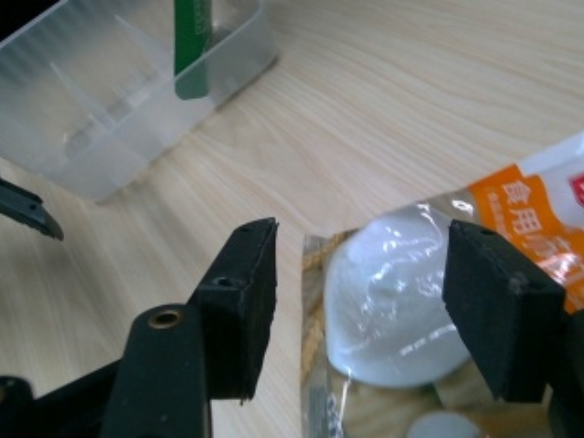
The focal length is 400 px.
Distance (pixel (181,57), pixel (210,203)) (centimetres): 11
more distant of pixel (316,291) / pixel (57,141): pixel (57,141)
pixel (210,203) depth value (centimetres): 30
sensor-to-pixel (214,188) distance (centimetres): 31
